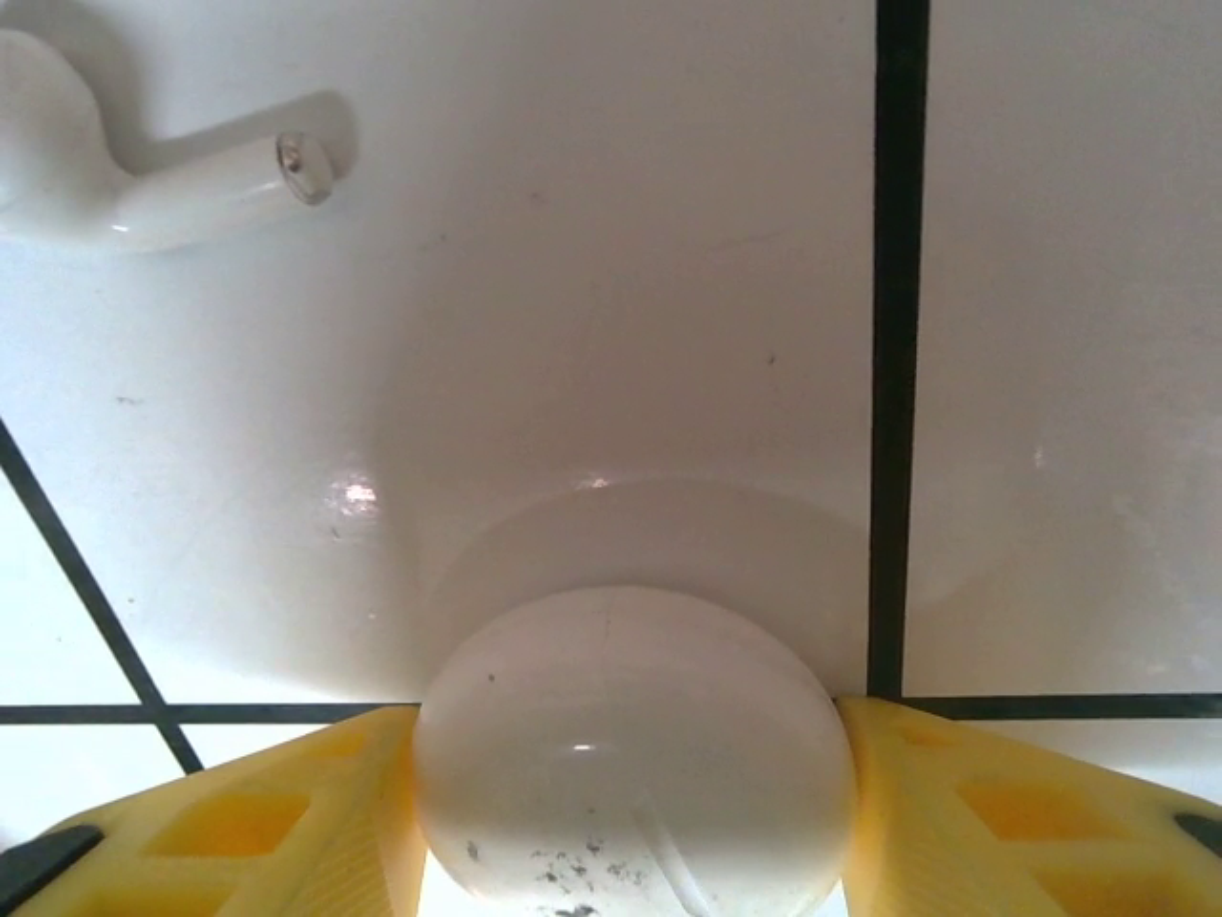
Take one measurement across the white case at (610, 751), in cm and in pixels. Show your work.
Physical size ≈ 4.7 cm
Opposite edges: (417, 751), (848, 751)
Size in the image = 848 - 417 = 431 px
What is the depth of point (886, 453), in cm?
7.4
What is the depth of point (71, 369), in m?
0.081
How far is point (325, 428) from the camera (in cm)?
8.1
